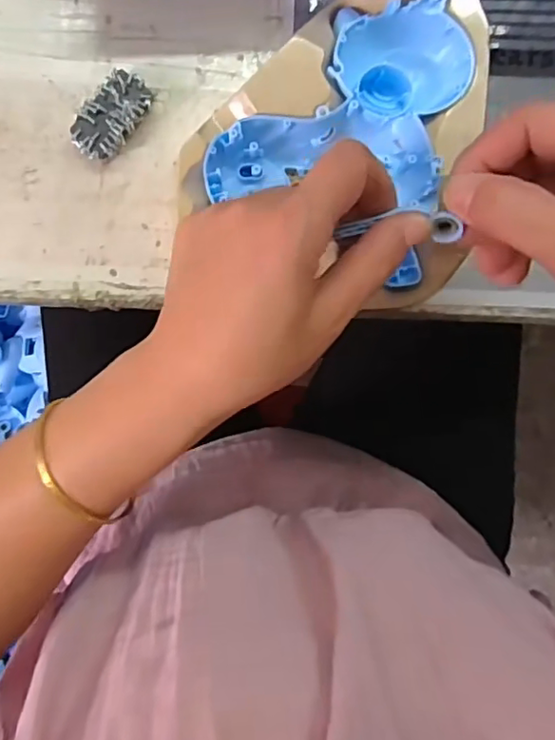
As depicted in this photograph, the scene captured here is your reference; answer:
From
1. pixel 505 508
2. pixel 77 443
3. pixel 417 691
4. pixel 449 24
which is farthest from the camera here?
pixel 505 508

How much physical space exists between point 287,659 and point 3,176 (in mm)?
293

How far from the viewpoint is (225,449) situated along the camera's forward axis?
1.422 feet

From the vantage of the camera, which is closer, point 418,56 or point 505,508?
point 418,56

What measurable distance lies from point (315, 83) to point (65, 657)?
0.949 feet

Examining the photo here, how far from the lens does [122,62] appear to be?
314 millimetres

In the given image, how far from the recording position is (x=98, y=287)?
335mm

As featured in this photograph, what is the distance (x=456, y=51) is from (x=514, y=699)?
287mm

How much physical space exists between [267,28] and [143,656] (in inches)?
13.07

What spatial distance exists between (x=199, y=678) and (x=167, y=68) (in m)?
0.31

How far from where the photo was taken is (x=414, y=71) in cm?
30.3

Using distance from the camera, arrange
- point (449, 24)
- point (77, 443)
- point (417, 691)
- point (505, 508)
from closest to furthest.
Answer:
point (417, 691) < point (77, 443) < point (449, 24) < point (505, 508)

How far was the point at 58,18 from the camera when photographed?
30.7 cm

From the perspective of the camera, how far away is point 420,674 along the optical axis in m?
0.22

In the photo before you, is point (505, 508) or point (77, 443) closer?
point (77, 443)

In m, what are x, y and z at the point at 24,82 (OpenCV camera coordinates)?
(-0.157, -0.179, 0.309)

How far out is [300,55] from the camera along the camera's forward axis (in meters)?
0.28

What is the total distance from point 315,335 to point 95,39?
9.55 inches

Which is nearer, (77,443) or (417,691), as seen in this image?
(417,691)

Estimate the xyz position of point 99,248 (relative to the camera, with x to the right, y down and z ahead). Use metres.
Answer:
(-0.111, -0.077, 0.332)

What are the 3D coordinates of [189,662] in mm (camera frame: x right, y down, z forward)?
(-32, 94, 209)

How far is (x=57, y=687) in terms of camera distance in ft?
0.76

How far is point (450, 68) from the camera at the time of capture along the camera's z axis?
11.74 inches
